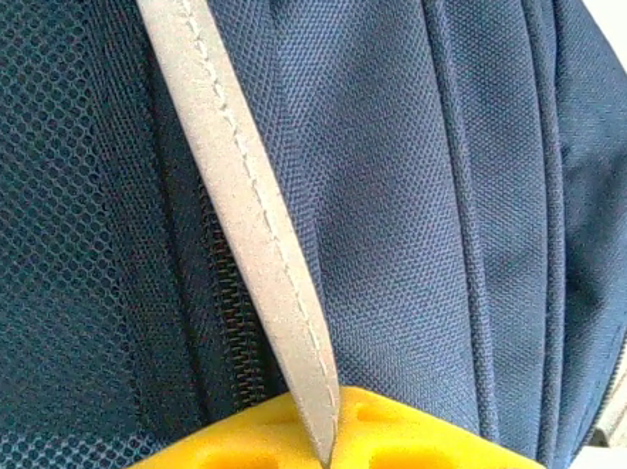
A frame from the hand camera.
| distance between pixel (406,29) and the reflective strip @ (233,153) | 52 mm |
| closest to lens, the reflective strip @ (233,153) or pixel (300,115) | The reflective strip @ (233,153) |
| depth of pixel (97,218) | 87 mm |
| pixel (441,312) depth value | 105 mm |
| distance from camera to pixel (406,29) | 103 mm |
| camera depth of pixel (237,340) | 88 mm |
